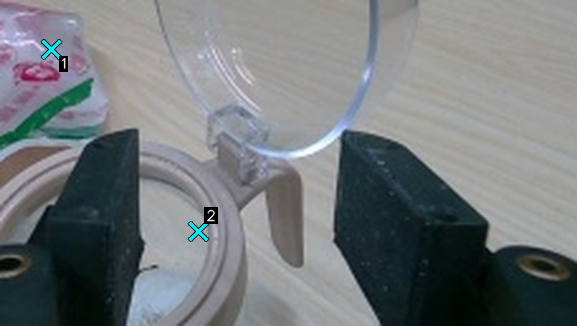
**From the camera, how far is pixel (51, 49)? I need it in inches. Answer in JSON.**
{"estimate_in": 11.3}

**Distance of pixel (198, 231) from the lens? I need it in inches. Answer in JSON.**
{"estimate_in": 6.3}

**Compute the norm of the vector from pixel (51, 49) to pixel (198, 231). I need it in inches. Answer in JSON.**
{"estimate_in": 7.2}

